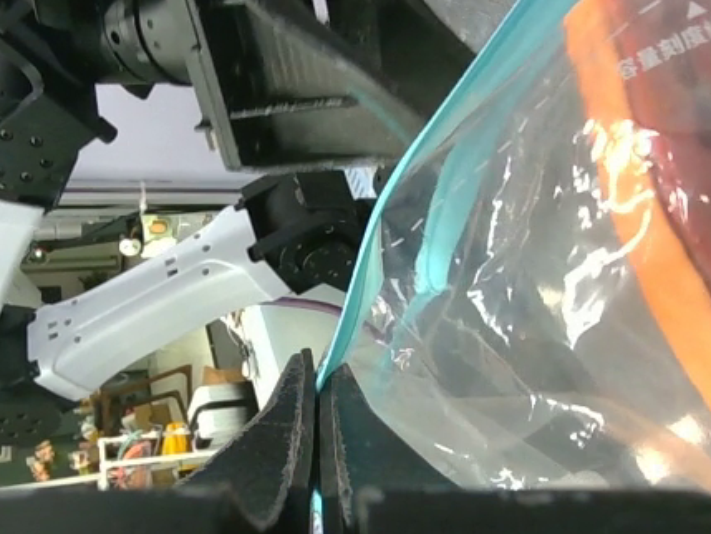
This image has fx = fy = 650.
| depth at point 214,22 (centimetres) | 22.0 |
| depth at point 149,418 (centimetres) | 505.3 |
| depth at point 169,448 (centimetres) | 359.6 |
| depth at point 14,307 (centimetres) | 47.4 |
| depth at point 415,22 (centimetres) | 25.8 |
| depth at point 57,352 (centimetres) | 44.9 |
